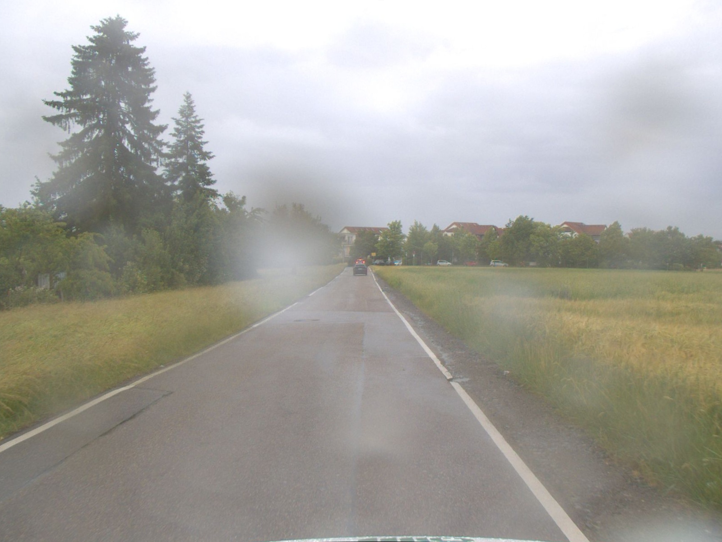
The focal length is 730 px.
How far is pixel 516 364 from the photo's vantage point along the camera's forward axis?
10000 mm

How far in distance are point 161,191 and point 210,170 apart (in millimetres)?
4244

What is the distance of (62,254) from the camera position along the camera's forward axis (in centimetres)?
3576

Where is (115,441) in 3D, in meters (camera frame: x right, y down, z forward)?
(-2.17, 1.44, 6.52)

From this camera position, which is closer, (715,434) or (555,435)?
(715,434)

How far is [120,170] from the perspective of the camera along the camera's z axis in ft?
181

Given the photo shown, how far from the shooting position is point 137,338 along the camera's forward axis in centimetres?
1221

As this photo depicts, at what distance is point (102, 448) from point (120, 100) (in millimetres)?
49304

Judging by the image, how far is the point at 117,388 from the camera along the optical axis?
33.4 feet

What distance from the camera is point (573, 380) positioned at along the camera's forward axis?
8059 millimetres

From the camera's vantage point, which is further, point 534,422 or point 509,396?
point 509,396

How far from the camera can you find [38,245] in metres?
32.0

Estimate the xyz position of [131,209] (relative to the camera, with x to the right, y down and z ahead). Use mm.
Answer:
(-17084, -4352, 54806)

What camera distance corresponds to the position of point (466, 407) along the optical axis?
8.02m

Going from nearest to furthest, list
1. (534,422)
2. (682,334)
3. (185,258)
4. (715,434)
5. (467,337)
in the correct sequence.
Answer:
1. (715,434)
2. (534,422)
3. (682,334)
4. (467,337)
5. (185,258)

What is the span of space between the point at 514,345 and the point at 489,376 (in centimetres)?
123

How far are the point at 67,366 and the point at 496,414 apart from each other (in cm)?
496

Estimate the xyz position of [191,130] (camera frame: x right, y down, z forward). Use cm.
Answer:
(-1340, -1057, 5786)

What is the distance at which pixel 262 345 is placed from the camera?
14.8 m

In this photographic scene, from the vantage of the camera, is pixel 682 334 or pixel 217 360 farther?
pixel 217 360

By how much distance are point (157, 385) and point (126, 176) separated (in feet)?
153

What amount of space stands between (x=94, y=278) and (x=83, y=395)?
28.7m

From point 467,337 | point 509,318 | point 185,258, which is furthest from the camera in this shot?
point 185,258
